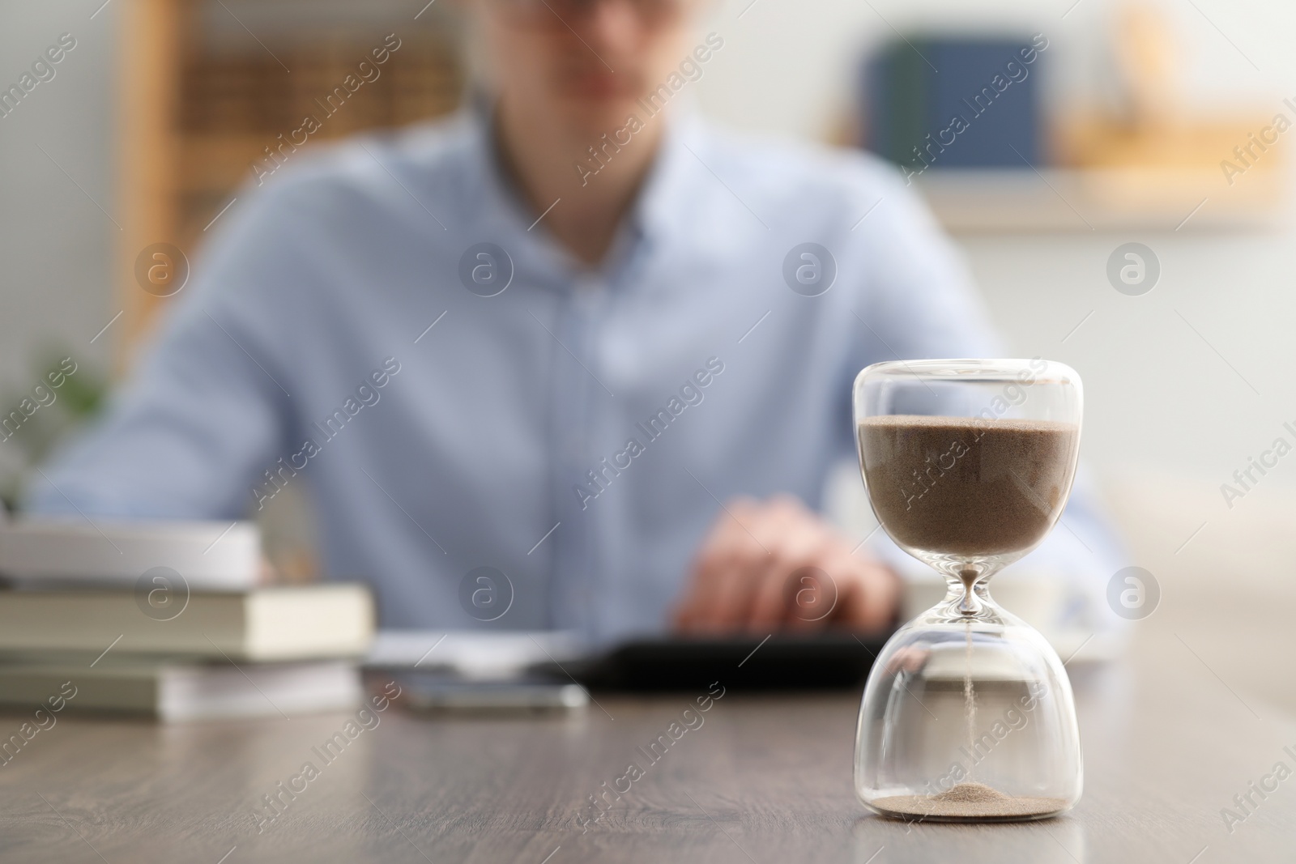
<question>Estimate depth: the smartphone. Tell me briefly.</question>
<answer>Roughly 84.4 cm.</answer>
<question>How long is the sand pile in lower bulb in actual size? Tell me briefly.</question>
<answer>around 6.6 cm</answer>
<question>which of the light blue shirt and the sand pile in lower bulb does the camera see from farther away
Tell me briefly.</question>
<answer>The light blue shirt, I'd say.</answer>
<question>Can you estimate how far the smartphone at (x=492, y=695) is from the sand pile in lower bulb at (x=969, y=803)? Tell me briefly.</question>
<answer>Just about 25.3 cm.</answer>
